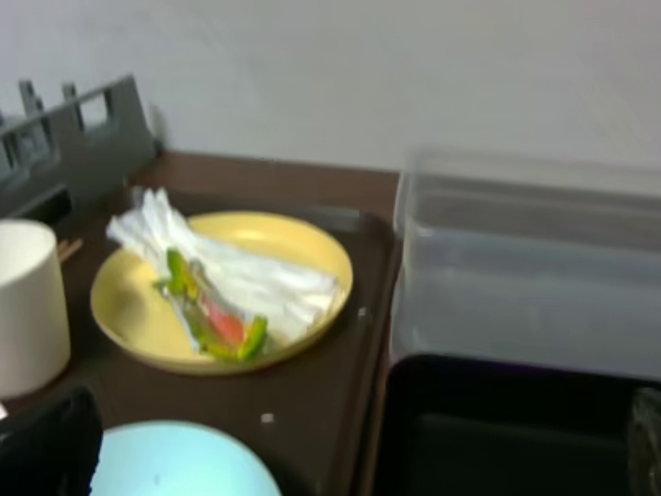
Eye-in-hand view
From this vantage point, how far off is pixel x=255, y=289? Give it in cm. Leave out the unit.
38.3
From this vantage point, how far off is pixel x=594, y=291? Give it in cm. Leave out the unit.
40.8
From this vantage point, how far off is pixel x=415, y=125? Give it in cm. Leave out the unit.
58.6
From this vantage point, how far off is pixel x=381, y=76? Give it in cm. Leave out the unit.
56.7
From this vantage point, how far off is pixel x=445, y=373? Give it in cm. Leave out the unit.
29.5
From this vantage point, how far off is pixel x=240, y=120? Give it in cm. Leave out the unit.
62.7
